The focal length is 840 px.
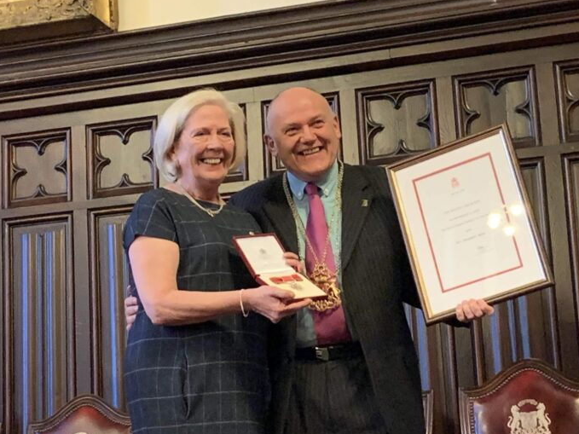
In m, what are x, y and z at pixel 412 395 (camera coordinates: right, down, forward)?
(0.34, 0.50, 2.33)

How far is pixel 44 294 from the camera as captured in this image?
4.12 metres

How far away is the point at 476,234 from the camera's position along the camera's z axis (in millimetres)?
2388

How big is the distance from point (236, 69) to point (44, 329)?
157 centimetres

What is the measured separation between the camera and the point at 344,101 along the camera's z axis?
3892 mm

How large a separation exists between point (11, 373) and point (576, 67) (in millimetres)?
3008

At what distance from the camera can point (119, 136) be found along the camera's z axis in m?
4.18

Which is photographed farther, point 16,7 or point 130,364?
point 16,7

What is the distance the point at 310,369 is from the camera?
2327 mm

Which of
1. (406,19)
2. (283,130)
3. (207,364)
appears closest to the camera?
(207,364)

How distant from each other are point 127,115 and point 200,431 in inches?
93.0

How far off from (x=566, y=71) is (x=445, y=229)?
1.67 metres

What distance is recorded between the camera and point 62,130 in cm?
424

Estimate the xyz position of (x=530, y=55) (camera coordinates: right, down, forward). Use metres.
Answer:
(1.07, -0.72, 3.74)

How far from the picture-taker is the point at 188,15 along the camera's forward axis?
4.03 meters

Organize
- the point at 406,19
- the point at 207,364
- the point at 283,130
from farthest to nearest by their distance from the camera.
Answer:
1. the point at 406,19
2. the point at 283,130
3. the point at 207,364

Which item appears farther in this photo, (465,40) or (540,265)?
(465,40)

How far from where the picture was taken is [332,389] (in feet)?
7.53

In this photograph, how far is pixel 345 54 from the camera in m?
3.86

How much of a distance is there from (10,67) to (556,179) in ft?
8.70

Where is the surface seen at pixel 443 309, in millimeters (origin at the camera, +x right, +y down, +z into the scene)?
(427, 257, 2324)

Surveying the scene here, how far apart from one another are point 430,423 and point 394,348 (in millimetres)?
1128

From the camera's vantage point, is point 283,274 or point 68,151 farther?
point 68,151
